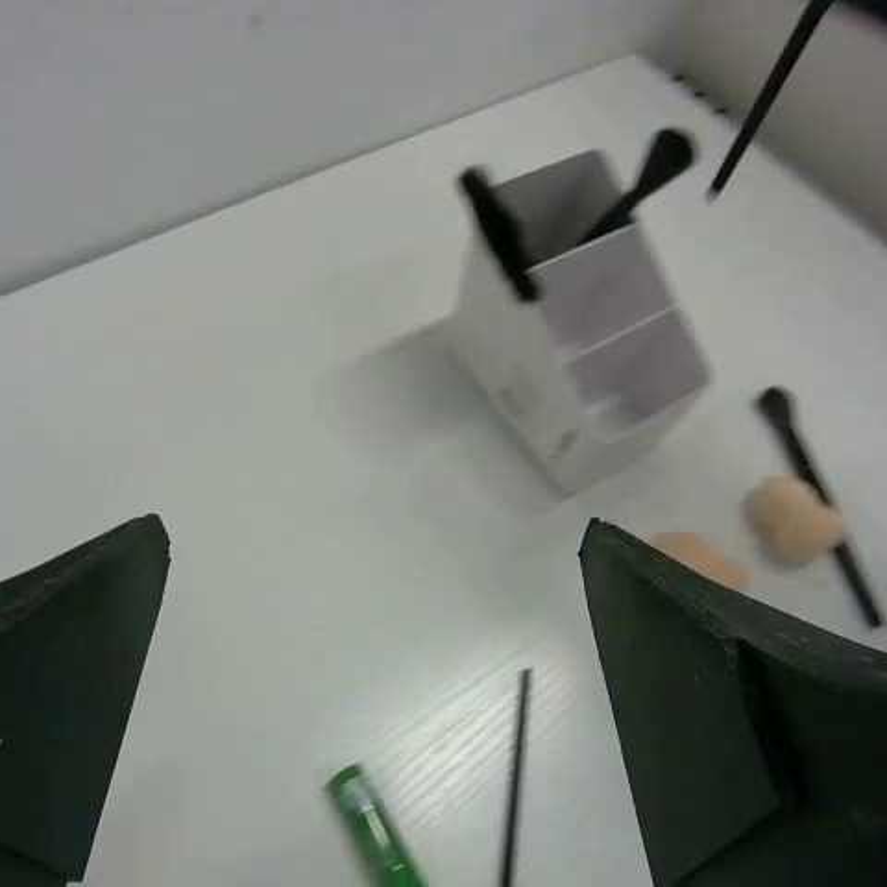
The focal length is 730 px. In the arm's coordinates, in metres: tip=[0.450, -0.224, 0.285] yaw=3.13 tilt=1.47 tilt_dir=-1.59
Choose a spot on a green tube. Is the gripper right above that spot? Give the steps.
Green tube: pixel (355, 799)
Going straight down, the gripper lands at: (346, 769)
Gap right in the picture ≈ 0.004 m
Gap up in the picture ≈ -0.013 m
Picture right, in the arm's axes = (cos(yaw), sin(yaw)) = (cos(3.13), sin(3.13)) = (-1.000, 0.012)
Picture up, in the arm's axes = (-sin(yaw), cos(yaw)) = (-0.012, -1.000)
Move = gap right × picture right + gap up × picture up = 0.004 × (-1.000, 0.012) + (-0.013) × (-0.012, -1.000) = (-0.004, 0.013) m
Goal = tip + move = (0.450, -0.224) + (-0.004, 0.013) = (0.446, -0.211) m
Distance to move = √((-0.004)² + 0.013²) = 0.014 m
Lined up (within 0.02 m)? 0.014 < 0.02, so yes
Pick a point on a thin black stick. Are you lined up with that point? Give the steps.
Thin black stick: pixel (523, 675)
Going straight down, the gripper lands at: (346, 769)
Gap right in the picture ≈ 0.096 m
Gap up in the picture ≈ 0.052 m
Picture right, in the arm's axes = (cos(yaw), sin(yaw)) = (cos(3.13), sin(3.13)) = (-1.000, 0.012)
Picture up, in the arm's axes = (-sin(yaw), cos(yaw)) = (-0.012, -1.000)
Move = gap right × picture right + gap up × picture up = 0.096 × (-1.000, 0.012) + 0.052 × (-0.012, -1.000) = (-0.097, -0.051) m
Goal = tip + move = (0.450, -0.224) + (-0.097, -0.051) = (0.353, -0.275) m
Distance to move = √((-0.097)² + (-0.051)²) = 0.110 m
Lined up (within 0.02 m)? 0.110 ≥ 0.02, so no
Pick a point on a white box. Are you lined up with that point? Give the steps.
White box: pixel (590, 368)
Going straight down, the gripper lands at: (346, 769)
Gap right in the picture ≈ 0.136 m
Gap up in the picture ≈ 0.211 m
Picture right, in the arm's axes = (cos(yaw), sin(yaw)) = (cos(3.13), sin(3.13)) = (-1.000, 0.012)
Picture up, in the arm's axes = (-sin(yaw), cos(yaw)) = (-0.012, -1.000)
Move = gap right × picture right + gap up × picture up = 0.136 × (-1.000, 0.012) + 0.211 × (-0.012, -1.000) = (-0.139, -0.209) m
Goal = tip + move = (0.450, -0.224) + (-0.139, -0.209) = (0.311, -0.433) m
Distance to move = √((-0.139)² + (-0.209)²) = 0.251 m
Lined up (within 0.02 m)? 0.251 ≥ 0.02, so no
